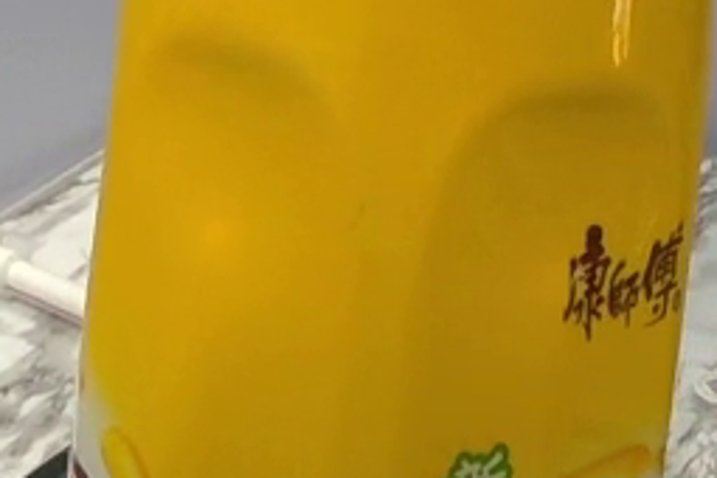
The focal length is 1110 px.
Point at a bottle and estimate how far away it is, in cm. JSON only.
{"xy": [386, 327], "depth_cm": 7.9}
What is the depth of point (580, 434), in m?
0.085
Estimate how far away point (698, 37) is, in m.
0.086
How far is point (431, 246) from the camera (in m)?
0.077
